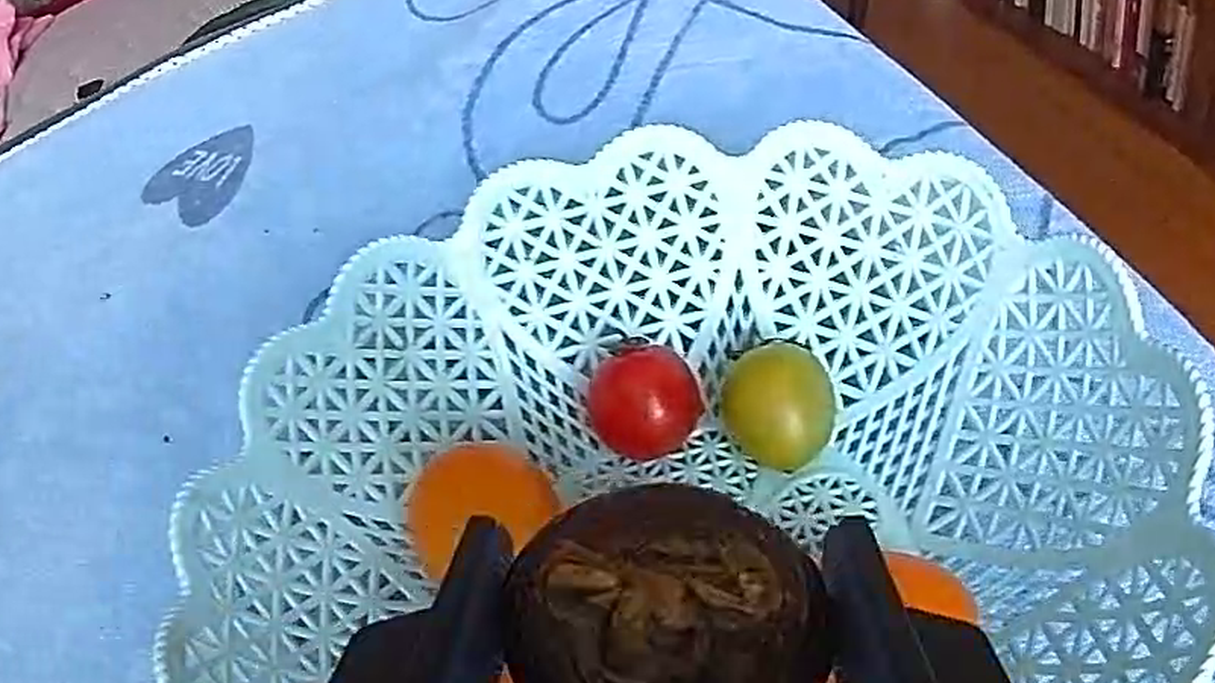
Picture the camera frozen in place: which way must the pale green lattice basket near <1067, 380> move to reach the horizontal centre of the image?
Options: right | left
left
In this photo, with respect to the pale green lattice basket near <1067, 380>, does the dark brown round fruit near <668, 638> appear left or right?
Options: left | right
left
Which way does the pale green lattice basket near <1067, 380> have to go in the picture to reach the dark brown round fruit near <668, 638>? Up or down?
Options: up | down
down
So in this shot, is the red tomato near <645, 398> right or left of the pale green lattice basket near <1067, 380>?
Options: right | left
left
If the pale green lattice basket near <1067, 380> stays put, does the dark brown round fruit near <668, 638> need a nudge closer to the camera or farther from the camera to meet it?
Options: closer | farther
farther
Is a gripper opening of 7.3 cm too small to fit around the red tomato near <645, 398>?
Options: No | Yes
No
